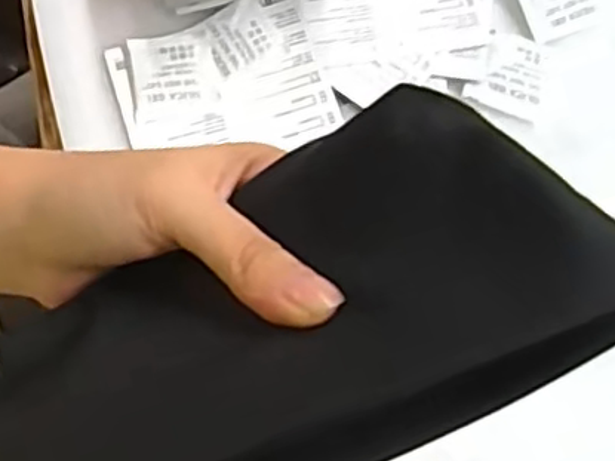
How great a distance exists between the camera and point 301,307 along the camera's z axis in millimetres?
222

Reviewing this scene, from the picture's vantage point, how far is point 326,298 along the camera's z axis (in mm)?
222

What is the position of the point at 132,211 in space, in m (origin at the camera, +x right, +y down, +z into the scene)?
(-0.049, -0.005, 0.237)

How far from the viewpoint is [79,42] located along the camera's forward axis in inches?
16.06

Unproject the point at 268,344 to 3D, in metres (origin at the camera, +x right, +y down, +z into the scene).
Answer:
(-0.010, 0.030, 0.225)

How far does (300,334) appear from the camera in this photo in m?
0.224

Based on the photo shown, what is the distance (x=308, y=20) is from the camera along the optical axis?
1.391 ft

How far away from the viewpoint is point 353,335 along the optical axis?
219 mm

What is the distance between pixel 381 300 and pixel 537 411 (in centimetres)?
21.6

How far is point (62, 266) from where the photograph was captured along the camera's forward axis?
26.7cm

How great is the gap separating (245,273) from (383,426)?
5.4 cm

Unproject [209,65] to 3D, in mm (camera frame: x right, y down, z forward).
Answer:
(-48, -80, 410)

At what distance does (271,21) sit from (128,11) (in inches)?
2.82

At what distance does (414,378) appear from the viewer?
0.208 m

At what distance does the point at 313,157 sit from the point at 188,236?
1.69 inches

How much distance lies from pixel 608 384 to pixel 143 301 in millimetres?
253

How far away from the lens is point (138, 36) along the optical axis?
0.410m
